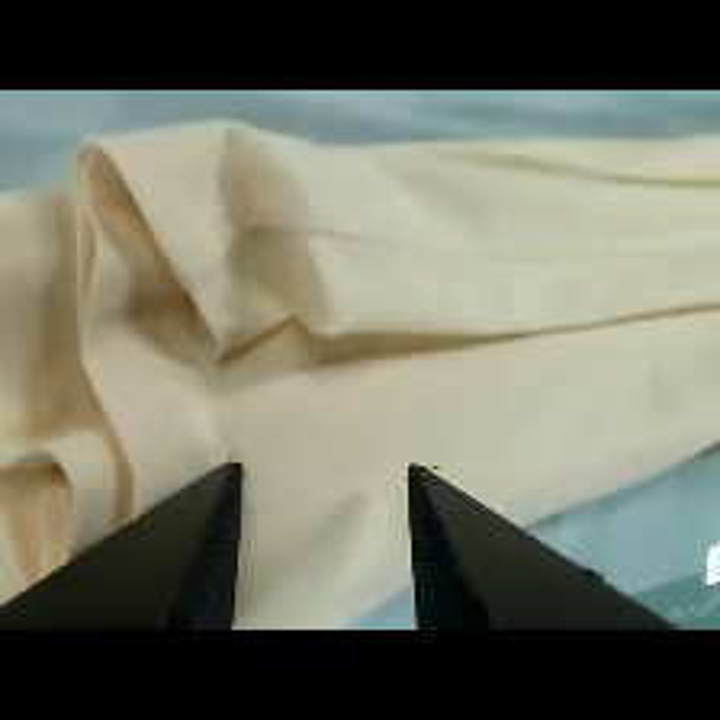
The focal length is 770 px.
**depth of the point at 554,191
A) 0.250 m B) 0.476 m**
A)

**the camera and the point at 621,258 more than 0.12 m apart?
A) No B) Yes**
B)

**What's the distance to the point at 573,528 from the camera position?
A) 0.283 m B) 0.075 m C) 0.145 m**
A)

